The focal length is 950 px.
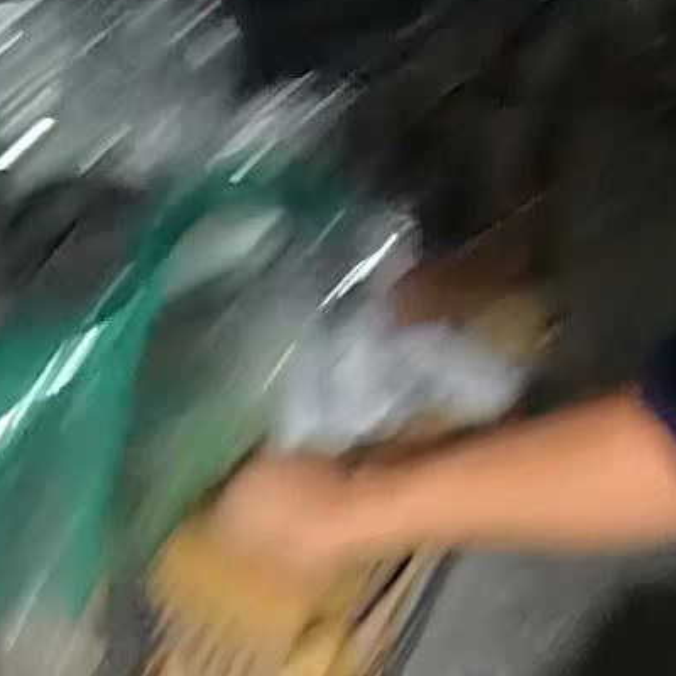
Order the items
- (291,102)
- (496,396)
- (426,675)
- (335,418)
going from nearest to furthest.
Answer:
1. (291,102)
2. (335,418)
3. (496,396)
4. (426,675)

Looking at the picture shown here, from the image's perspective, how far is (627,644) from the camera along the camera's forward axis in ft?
3.04

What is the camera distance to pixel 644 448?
0.51 meters

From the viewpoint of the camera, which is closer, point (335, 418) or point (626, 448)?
point (626, 448)

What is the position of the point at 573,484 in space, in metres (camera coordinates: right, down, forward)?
(0.133, 0.083, 0.525)

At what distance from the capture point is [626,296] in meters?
1.82

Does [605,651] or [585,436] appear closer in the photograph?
[585,436]

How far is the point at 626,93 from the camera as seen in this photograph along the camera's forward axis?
184.6 centimetres

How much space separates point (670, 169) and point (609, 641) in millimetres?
1244

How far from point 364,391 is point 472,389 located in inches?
5.86

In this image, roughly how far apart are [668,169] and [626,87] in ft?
0.64

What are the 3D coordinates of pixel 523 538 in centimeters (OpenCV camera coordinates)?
(10.9, 11.8, 54.6)

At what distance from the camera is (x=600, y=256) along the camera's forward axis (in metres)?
1.75

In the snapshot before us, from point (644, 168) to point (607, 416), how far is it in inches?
58.44

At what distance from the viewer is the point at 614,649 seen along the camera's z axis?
92.8 centimetres

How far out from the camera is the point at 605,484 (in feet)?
1.70

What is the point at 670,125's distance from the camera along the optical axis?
190.3cm

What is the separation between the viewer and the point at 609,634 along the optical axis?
936mm

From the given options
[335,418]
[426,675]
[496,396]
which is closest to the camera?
[335,418]

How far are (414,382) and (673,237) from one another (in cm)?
125.9

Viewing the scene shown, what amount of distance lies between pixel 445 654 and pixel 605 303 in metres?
0.87

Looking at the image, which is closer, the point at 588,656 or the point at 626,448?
the point at 626,448

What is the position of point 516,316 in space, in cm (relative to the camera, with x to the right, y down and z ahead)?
(18.6, -2.2, 98.0)
